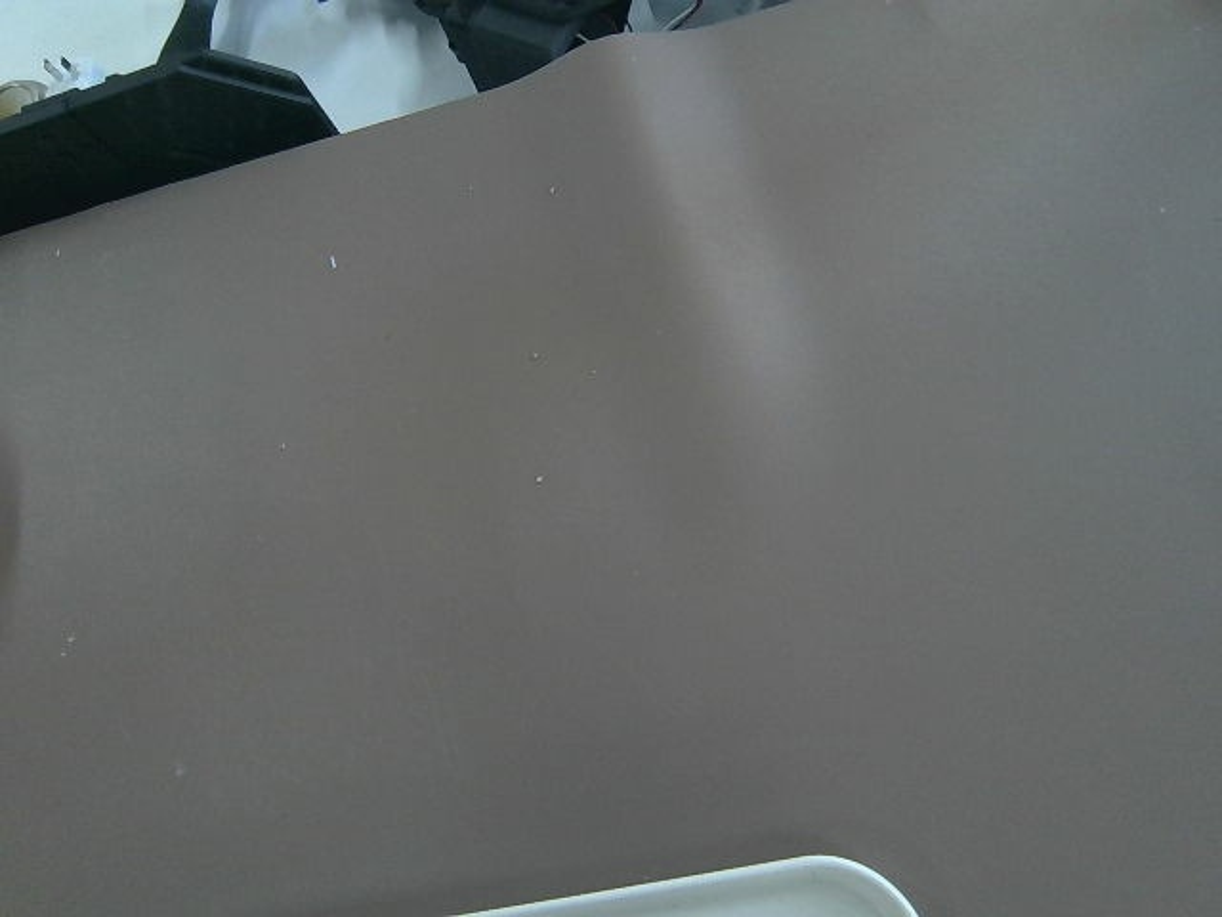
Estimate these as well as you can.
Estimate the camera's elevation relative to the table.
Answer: Approximately 35.6 centimetres.
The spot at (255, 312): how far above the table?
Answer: Approximately 0.0 centimetres.
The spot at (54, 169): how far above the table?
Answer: Approximately 1.8 centimetres.
